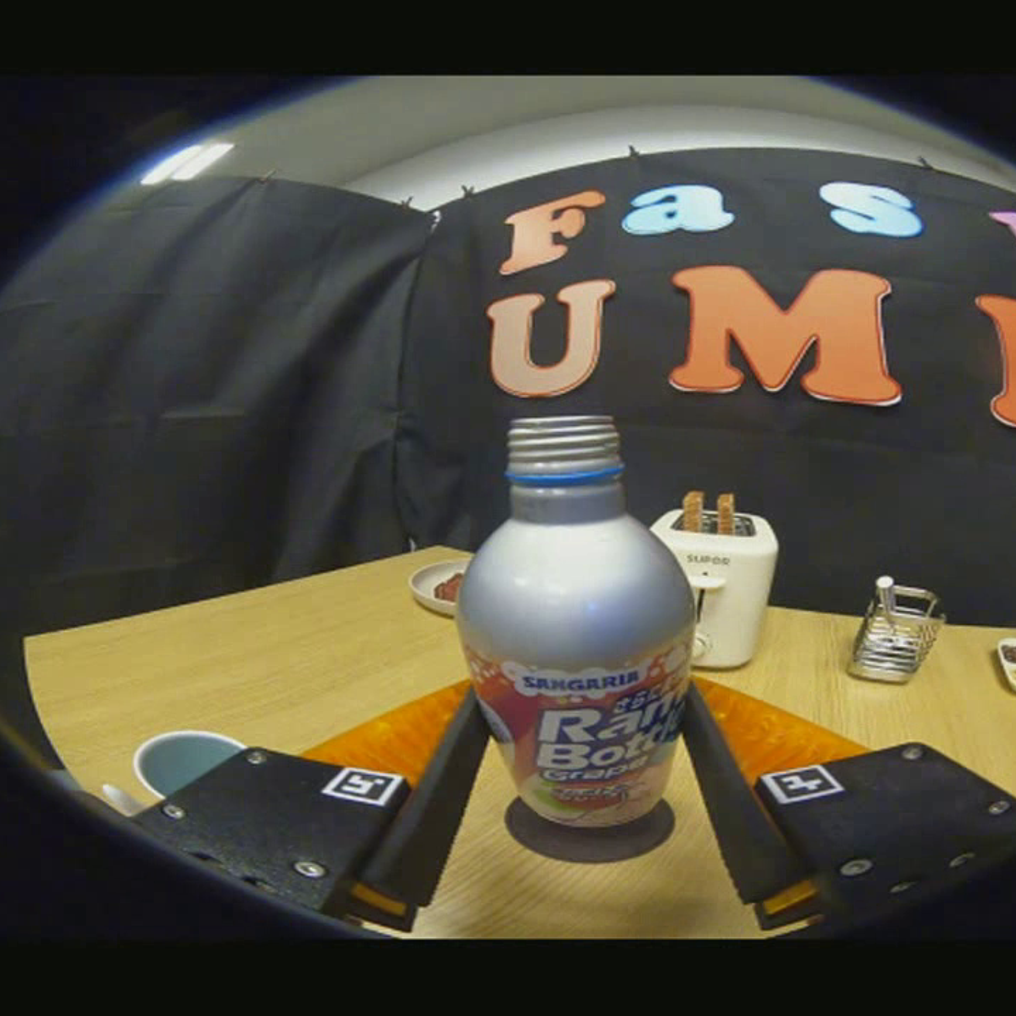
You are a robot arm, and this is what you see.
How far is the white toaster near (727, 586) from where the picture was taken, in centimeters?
Approximately 43.6 cm.
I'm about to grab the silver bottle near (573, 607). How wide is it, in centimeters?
About 6.1 cm across.
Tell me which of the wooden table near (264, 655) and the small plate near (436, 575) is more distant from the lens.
the small plate
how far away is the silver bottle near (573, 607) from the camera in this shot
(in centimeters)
Close to 10.0 cm.
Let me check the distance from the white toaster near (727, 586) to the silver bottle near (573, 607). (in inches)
Roughly 14.6 in in a straight line.
